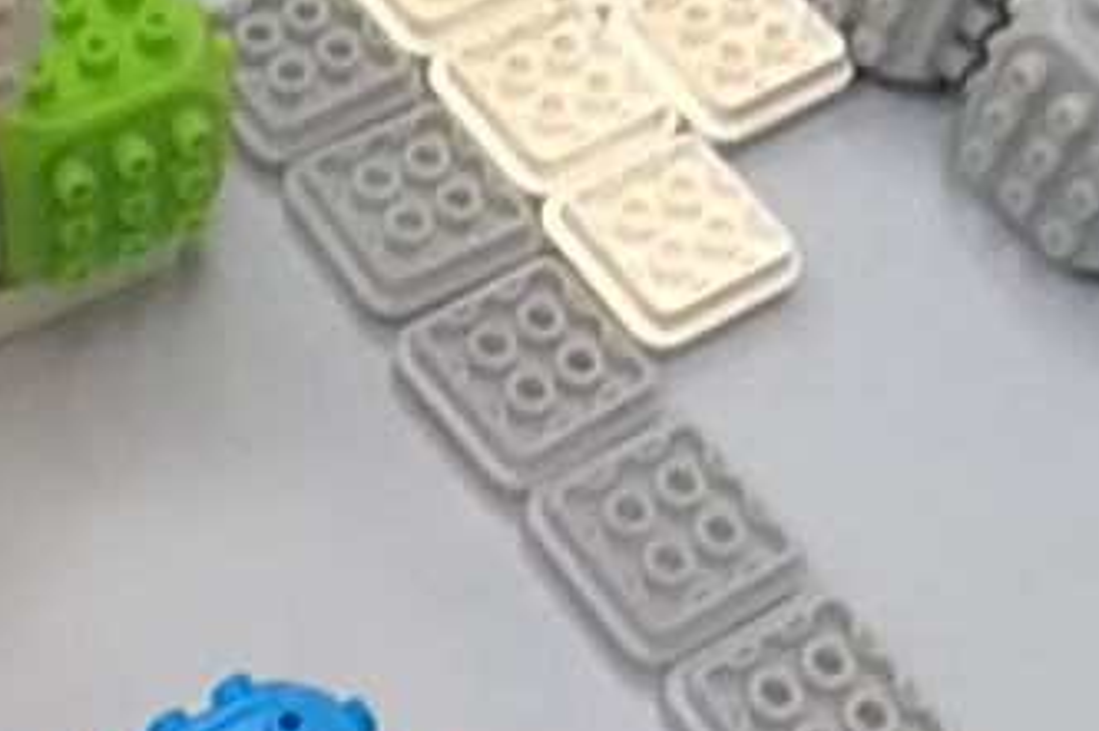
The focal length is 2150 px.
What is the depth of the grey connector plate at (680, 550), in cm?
26.4
